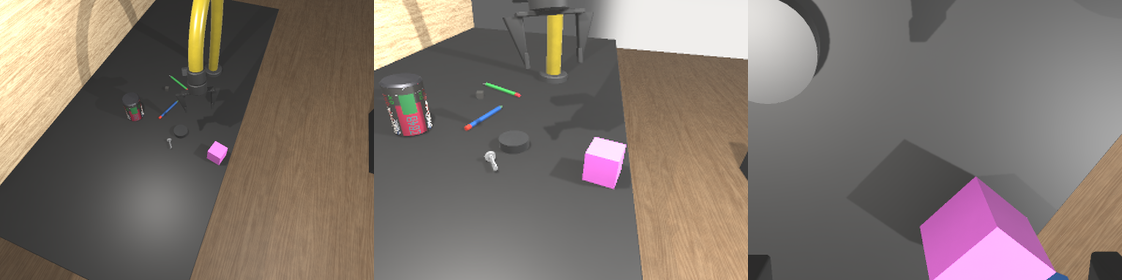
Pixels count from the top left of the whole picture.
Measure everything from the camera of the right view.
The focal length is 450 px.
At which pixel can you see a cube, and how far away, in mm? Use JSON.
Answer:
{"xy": [983, 251], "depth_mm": 266}

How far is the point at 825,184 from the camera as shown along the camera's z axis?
29.4 centimetres

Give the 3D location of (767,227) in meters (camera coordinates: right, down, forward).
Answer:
(-0.118, 0.061, 0.303)

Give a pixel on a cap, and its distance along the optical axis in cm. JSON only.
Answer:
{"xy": [763, 46], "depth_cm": 23.0}

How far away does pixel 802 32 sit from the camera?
9.03 inches

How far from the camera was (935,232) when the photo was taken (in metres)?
0.301

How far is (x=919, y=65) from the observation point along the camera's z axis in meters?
0.266

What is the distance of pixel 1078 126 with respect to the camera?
11.87 inches

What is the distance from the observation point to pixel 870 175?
0.971 ft

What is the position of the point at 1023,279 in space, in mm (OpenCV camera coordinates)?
(55, 87, 281)

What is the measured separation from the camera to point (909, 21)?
25.4cm

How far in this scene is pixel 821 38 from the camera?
25.1 cm
